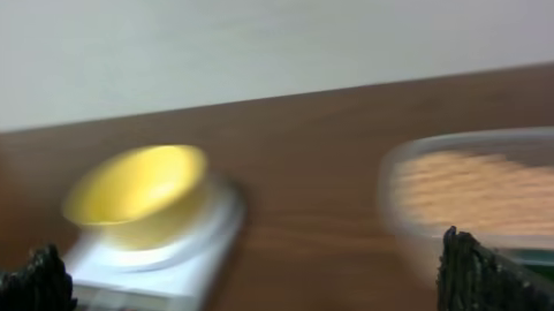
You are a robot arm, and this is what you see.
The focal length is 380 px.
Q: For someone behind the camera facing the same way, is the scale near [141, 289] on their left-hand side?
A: Yes.
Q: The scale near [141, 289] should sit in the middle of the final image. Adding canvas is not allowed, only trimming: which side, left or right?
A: Right.
